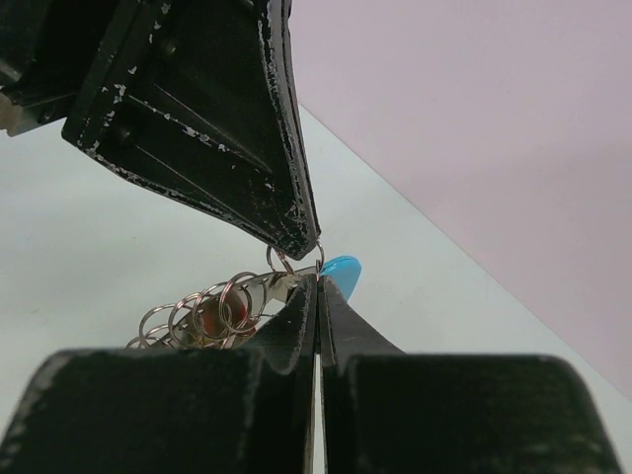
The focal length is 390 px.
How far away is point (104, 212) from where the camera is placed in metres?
0.446

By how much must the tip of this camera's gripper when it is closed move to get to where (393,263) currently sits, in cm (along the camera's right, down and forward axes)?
(11.7, 2.1, 46.5)

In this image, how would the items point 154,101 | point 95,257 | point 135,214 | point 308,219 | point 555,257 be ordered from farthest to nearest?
point 555,257
point 135,214
point 95,257
point 308,219
point 154,101

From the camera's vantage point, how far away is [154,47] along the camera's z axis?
114mm

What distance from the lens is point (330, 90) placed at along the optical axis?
2.536ft

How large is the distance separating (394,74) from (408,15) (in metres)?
0.094

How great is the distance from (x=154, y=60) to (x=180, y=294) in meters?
0.341

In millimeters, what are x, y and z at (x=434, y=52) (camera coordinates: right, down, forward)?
(188, -307, 631)

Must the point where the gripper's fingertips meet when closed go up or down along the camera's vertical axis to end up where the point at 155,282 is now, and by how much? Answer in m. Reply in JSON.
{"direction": "down", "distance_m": 0.030}

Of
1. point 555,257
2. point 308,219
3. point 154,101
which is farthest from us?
point 555,257

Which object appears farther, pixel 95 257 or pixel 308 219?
pixel 95 257

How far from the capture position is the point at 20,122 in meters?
0.111

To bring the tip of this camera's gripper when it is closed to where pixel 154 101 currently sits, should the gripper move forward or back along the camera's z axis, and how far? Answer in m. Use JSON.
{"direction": "back", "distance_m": 0.027}

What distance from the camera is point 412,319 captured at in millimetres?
550

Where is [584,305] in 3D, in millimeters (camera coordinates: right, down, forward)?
(438, 110, 634)

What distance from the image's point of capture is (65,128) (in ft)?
0.386

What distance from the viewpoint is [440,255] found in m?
0.686

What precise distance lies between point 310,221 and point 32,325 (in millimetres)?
328

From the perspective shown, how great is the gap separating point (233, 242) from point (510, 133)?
461mm

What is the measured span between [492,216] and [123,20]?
67.0 cm

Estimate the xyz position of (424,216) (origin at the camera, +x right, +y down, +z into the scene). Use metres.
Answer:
(0.199, -0.044, 0.745)

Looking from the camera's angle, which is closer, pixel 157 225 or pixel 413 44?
pixel 157 225

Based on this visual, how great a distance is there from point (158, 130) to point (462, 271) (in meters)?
0.638

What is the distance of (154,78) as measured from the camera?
120 millimetres

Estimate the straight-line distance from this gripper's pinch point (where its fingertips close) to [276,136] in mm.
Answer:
57

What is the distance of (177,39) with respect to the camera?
4.51 inches

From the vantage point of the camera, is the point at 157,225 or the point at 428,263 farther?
the point at 428,263
